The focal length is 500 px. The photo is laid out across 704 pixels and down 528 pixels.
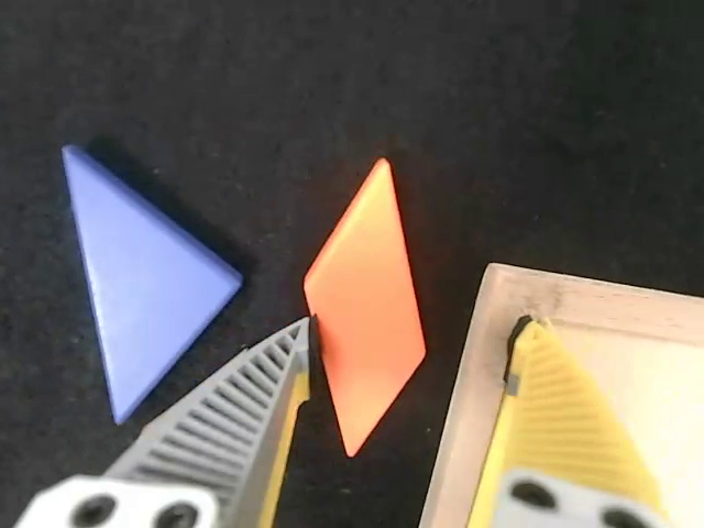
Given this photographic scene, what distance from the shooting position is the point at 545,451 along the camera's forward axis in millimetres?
85

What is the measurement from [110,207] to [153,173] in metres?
0.01

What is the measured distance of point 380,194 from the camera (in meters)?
0.11

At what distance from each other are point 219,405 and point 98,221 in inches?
1.79

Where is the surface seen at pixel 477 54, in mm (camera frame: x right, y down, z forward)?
(30, -44, 108)

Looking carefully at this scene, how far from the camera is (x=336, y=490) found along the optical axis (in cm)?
13.3

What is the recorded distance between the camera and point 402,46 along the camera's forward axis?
0.352 ft

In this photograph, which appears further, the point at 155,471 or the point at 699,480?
the point at 699,480

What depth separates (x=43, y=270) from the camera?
0.377 ft

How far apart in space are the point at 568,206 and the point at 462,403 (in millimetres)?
54

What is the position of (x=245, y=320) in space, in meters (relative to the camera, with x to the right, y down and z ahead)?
(-0.023, 0.015, 0.120)

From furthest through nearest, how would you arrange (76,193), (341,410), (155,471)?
(341,410)
(76,193)
(155,471)

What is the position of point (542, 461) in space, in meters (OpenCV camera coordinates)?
(0.033, 0.034, 0.083)

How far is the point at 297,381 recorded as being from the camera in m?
0.11

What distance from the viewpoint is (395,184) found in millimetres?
114

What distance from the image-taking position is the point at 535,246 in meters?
0.12

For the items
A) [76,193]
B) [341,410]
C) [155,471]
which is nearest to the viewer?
[155,471]

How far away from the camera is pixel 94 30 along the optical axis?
0.339ft

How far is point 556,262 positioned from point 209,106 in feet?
0.29

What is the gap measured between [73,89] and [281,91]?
44 millimetres

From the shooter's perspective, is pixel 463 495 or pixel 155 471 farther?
pixel 463 495

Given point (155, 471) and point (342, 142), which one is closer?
point (155, 471)

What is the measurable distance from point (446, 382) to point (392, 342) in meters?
0.02
